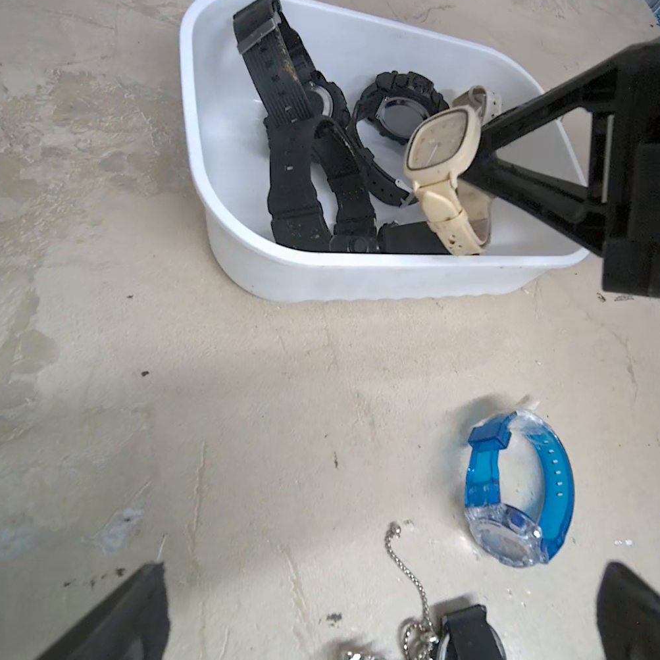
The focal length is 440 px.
**Question:** Which side of the frame, left or right, holds the blue watch?
**Answer:** right

**Question:** After a quarter turn to the left, which edge would the blue watch be closer to, the top or bottom?
**Answer:** top

